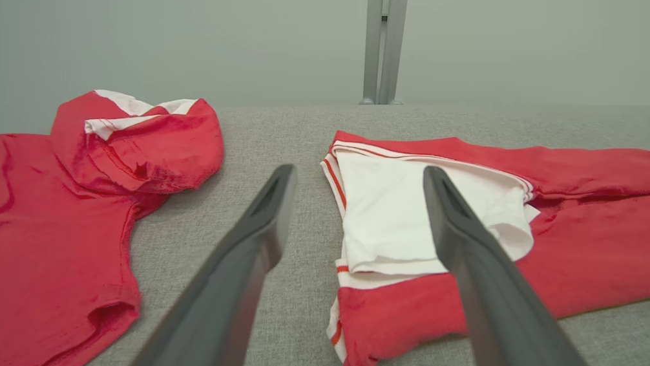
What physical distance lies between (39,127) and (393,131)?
33.23 inches

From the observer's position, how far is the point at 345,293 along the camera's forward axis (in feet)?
0.58

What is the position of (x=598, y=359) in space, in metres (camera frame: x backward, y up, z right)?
(-0.165, -0.099, 0.152)

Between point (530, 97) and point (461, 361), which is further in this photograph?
point (530, 97)

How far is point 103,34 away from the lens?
0.64 m

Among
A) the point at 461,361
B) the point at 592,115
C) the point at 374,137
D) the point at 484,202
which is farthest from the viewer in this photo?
the point at 592,115

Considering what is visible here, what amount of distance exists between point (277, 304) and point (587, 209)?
0.24 metres

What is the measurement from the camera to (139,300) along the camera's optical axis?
0.642ft

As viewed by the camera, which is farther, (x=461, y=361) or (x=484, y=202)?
(x=484, y=202)

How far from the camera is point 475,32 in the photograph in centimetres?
65.5

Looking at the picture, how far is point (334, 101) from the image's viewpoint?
0.75 m

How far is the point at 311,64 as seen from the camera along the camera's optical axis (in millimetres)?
699

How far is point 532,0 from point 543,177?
610mm

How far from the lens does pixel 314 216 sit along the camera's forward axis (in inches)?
9.83

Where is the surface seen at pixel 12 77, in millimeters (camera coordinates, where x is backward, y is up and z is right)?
(-678, 225, -668)

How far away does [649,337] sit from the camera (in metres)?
0.17

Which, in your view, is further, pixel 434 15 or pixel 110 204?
pixel 434 15

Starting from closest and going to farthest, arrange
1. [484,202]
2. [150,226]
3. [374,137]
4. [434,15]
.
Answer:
[484,202], [150,226], [374,137], [434,15]

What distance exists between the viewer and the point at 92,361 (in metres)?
0.18

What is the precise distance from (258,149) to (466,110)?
282mm

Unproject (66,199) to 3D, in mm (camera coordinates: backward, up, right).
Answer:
(-268, -13, -209)

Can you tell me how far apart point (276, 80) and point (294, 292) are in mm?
603
